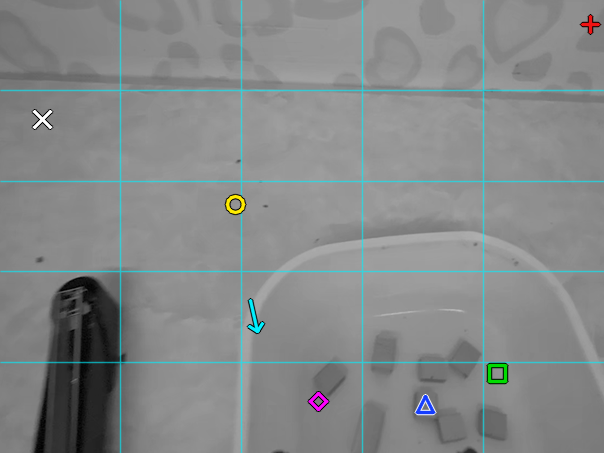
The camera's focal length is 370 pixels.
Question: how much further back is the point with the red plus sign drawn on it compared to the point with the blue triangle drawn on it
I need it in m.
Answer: 0.126 m

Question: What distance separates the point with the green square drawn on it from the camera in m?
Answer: 0.199 m

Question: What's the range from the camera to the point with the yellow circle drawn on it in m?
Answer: 0.309 m

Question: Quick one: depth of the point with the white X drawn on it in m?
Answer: 0.394 m

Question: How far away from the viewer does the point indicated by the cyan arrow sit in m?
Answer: 0.178 m

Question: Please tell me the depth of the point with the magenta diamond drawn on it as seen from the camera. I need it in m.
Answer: 0.208 m

